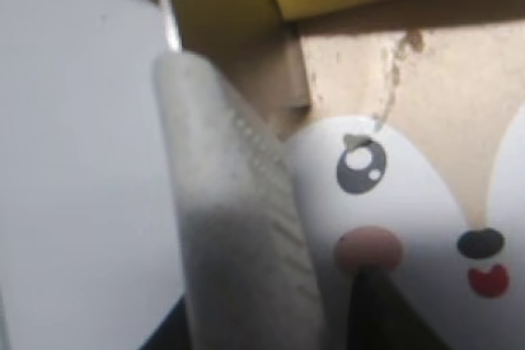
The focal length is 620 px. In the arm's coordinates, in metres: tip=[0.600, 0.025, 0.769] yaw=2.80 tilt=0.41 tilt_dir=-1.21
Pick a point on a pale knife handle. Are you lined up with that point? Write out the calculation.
Pale knife handle: pixel (252, 294)
Spot straight below the gripper: (292, 325)
Offset right in the picture: about 0.004 m
Offset up in the picture: about 0.016 m
Picture right, in the arm's axes = (cos(yaw), sin(yaw)) = (cos(2.80), sin(2.80)) = (-0.942, 0.335)
Picture up, in the arm's axes = (-sin(yaw), cos(yaw)) = (-0.335, -0.942)
Move = offset right * picture right + offset up * picture up = 0.004 * (-0.942, 0.335) + 0.016 * (-0.335, -0.942) = (-0.009, -0.014) m
New position = tip + move = (0.600, 0.025) + (-0.009, -0.014) = (0.591, 0.011) m
Length of the move = sqrt((-0.009)^2 + (-0.014)^2) = 0.017 m
Lined up (within 0.02 m)? 0.017 < 0.02, so yes
